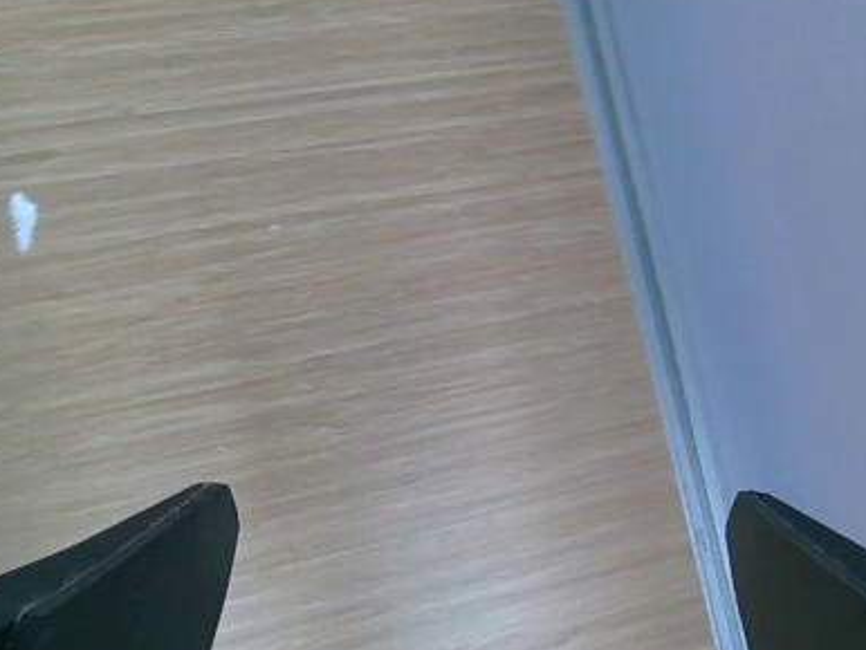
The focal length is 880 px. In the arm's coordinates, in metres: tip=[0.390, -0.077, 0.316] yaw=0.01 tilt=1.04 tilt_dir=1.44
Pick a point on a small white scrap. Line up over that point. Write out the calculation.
Small white scrap: at (21, 207)
Where the gripper would land: (342, 521)
Offset right in the picture ≈ -0.159 m
Offset up in the picture ≈ 0.146 m
Picture right, in the arm's axes = (cos(yaw), sin(yaw)) = (cos(0.01), sin(0.01)) = (1.000, 0.010)
Picture up, in the arm's axes = (-sin(yaw), cos(yaw)) = (-0.010, 1.000)
Move = offset right · picture right + offset up · picture up = -0.159 · (1.000, 0.010) + 0.146 · (-0.010, 1.000) = (-0.160, 0.144) m
Target = tip + move = (0.390, -0.077) + (-0.160, 0.144) = (0.230, 0.067) m
Distance to move = √((-0.160)² + 0.144²) = 0.215 m
Lined up before the move (within 0.02 m)? 0.215 ≥ 0.02, so no
